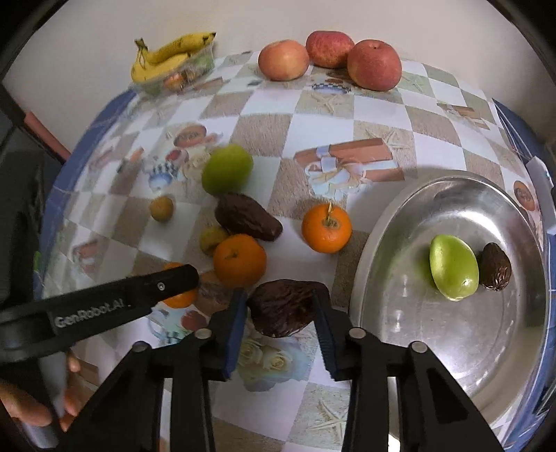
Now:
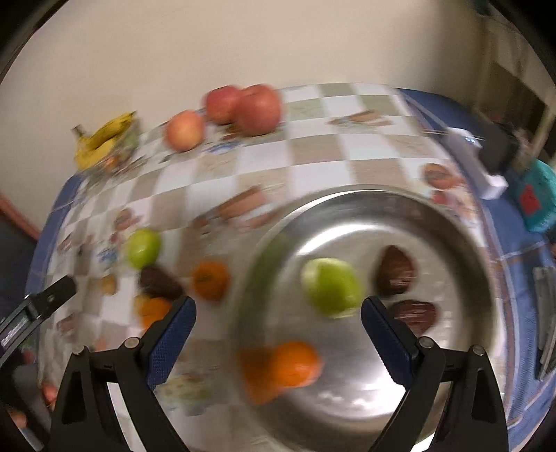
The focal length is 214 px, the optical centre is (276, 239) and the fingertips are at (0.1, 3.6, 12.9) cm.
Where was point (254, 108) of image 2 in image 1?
[377, 61]
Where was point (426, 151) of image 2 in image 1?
[517, 169]
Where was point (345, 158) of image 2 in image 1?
[460, 145]
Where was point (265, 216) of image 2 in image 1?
[388, 172]
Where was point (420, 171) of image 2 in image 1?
[513, 185]
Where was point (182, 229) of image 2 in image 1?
[281, 159]
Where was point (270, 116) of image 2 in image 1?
[392, 75]
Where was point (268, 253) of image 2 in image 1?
[402, 215]
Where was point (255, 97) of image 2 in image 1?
[378, 51]
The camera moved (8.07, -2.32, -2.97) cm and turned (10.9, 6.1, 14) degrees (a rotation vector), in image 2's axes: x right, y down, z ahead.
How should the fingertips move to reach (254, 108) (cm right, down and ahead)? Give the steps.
In image 1: (377, 61)
Lens distortion: too large to triangulate
Depth ≈ 24.6 cm
Right of the camera ≈ -3.0 cm
Down from the camera ≈ -17.5 cm
Offset = (right, down, depth) - fingertips = (-3.0, -17.5, 24.6) - (0.1, 3.6, 12.9) = (-3.1, -21.1, 11.7) cm
Between the fingers? no
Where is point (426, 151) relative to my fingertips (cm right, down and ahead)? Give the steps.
In image 1: (517, 169)
Lens distortion: too large to triangulate
Depth ≈ 21.1 cm
Right of the camera ≈ 19.6 cm
Down from the camera ≈ -11.4 cm
Offset = (right, down, depth) - fingertips = (19.6, -11.4, 21.1) - (0.1, 3.6, 12.9) = (19.5, -15.0, 8.2) cm
Between the fingers? no
